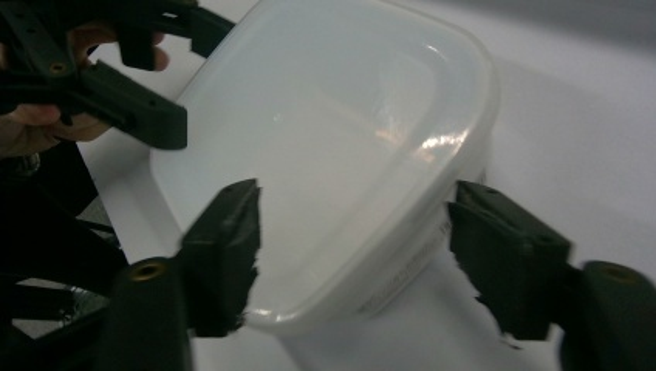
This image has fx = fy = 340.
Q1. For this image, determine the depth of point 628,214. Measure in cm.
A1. 12.4 cm

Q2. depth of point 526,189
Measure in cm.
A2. 14.2 cm

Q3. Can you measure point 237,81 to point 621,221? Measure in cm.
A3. 17.1 cm

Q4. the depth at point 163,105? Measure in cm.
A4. 12.9 cm

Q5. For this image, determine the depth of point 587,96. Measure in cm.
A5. 14.6 cm

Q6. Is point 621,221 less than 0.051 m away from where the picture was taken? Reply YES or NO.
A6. NO

